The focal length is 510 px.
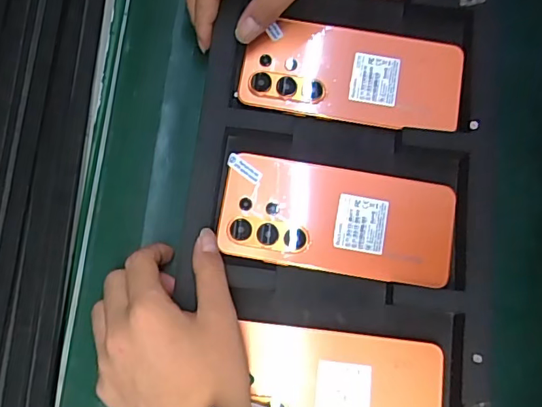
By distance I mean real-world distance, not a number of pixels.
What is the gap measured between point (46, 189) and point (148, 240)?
8.6cm

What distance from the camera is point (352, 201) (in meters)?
0.382

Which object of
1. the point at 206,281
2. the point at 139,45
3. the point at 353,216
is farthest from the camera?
the point at 139,45

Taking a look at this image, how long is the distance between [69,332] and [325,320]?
191 millimetres

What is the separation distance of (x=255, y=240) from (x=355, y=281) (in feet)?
0.258

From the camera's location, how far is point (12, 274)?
0.984ft

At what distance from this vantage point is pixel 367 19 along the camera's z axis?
1.373 feet

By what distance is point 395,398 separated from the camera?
35.4cm

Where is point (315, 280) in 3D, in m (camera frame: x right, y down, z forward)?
(0.032, 0.055, 0.370)

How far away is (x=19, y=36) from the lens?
0.302 metres

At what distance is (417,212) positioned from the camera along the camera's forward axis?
15.02 inches

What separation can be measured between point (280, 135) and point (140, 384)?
199 millimetres

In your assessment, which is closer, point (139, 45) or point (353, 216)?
point (353, 216)

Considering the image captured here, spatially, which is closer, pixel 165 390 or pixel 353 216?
pixel 165 390

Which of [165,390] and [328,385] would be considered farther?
[328,385]

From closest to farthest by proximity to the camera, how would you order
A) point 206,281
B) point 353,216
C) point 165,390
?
point 165,390
point 206,281
point 353,216

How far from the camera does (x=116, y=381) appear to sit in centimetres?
31.2

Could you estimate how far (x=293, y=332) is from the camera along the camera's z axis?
36.1cm

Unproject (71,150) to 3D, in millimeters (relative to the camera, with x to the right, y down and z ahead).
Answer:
(-145, -39, 373)

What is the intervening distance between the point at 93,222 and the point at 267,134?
148mm

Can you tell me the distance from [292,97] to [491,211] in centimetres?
17.6

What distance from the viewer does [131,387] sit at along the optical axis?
0.305 meters

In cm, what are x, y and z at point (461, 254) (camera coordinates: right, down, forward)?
(14.0, 3.7, 37.7)
